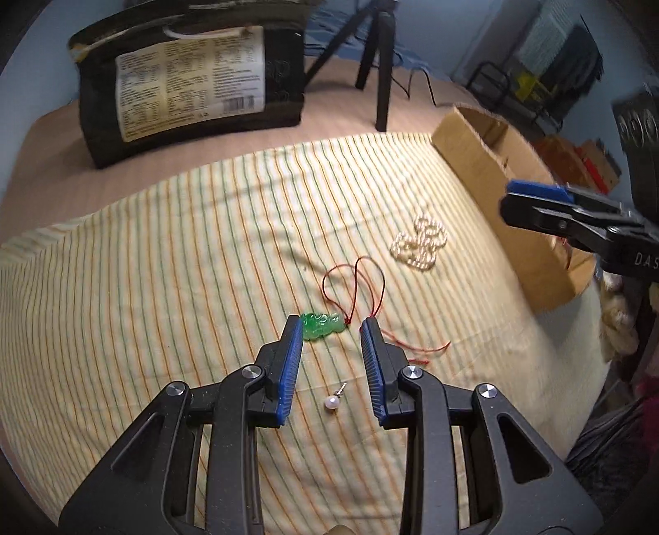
Depth-wise, of pixel <450, 96> and the pearl earring at <331, 403>, the nearer is the pearl earring at <331, 403>.
The printed label at <190, 86> appears at a camera distance of 16 cm.
In terms of distance to the camera, between pixel <325, 445> and the black tripod at <384, 61> the larger belongs to the black tripod at <384, 61>.
Measured from the camera, the closer of pixel <384, 215> and the green pendant at <321, 326> is the green pendant at <321, 326>.
The striped cloth at <164, 268> is at a depth of 15 cm.
From the lens, pixel <345, 288> is about 17 cm away.
The camera sees pixel <251, 249> at a depth of 17 cm.
